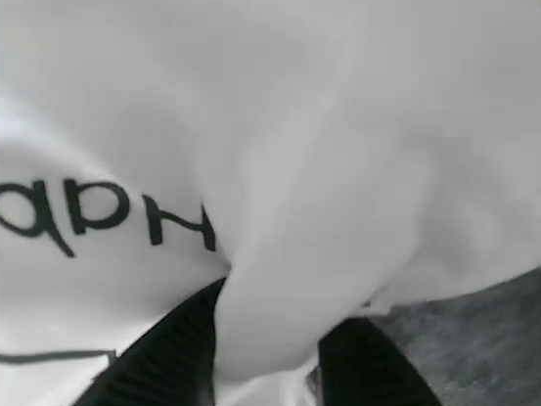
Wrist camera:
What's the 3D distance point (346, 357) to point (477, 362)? around 4.8 centimetres
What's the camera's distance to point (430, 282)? around 14.4 centimetres
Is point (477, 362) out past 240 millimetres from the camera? nope
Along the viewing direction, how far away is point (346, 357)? around 12.1 centimetres
